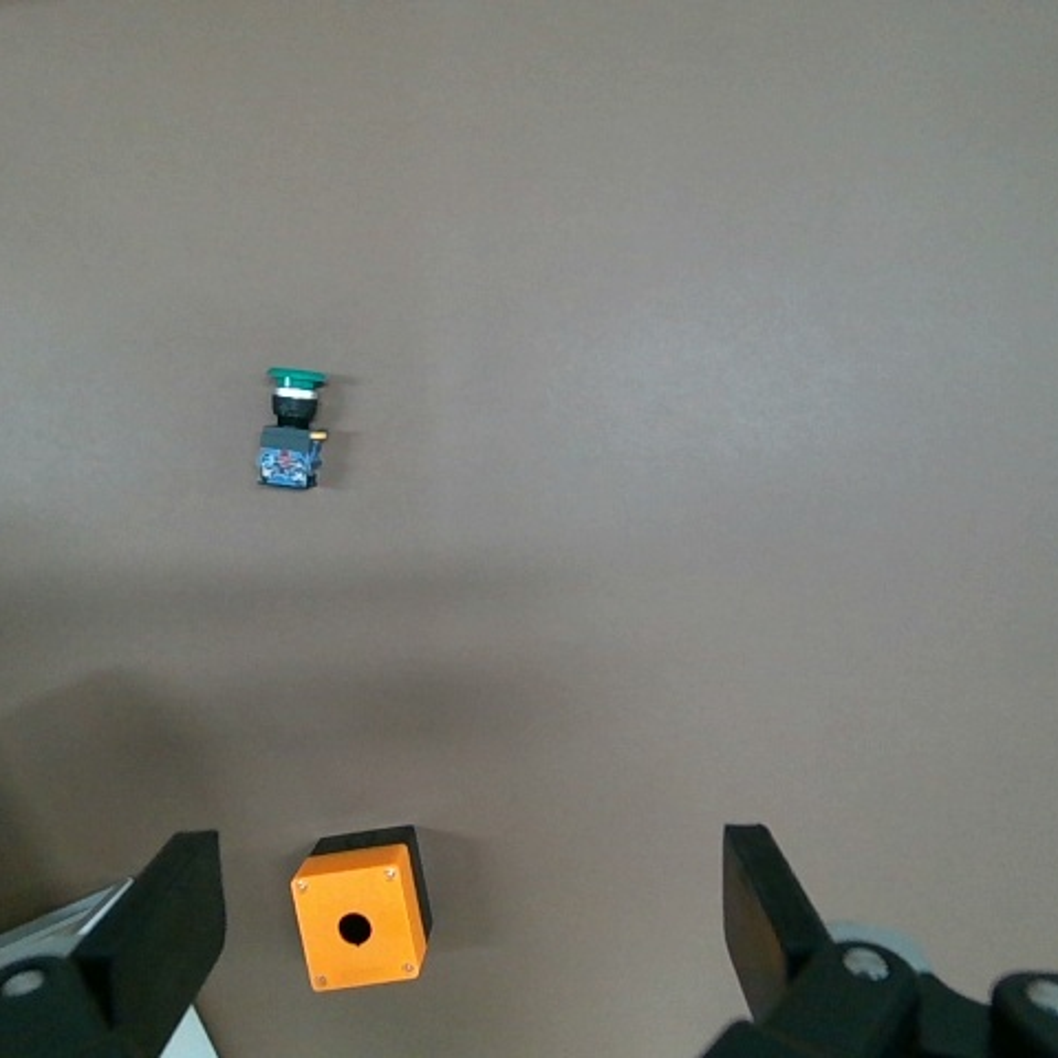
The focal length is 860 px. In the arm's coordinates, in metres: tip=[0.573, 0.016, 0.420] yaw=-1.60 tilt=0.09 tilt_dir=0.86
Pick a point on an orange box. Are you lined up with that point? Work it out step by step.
Orange box: at (360, 891)
Where the gripper would land: (552, 581)
Error right in the image ≈ -0.125 m
Error up in the image ≈ -0.195 m
Image right, in the arm's axes = (cos(yaw), sin(yaw)) = (cos(-1.60), sin(-1.60)) = (-0.029, -1.000)
Image up, in the arm's axes = (-sin(yaw), cos(yaw)) = (1.000, -0.029)
Move = error right × image right + error up × image up = -0.125 × (-0.029, -1.000) + (-0.195) × (1.000, -0.029) = (-0.191, 0.131) m
Goal = tip + move = (0.573, 0.016) + (-0.191, 0.131) = (0.382, 0.147) m
Distance to move = √((-0.191)² + 0.131²) = 0.232 m
Lined up (within 0.02 m)? 0.232 ≥ 0.02, so no
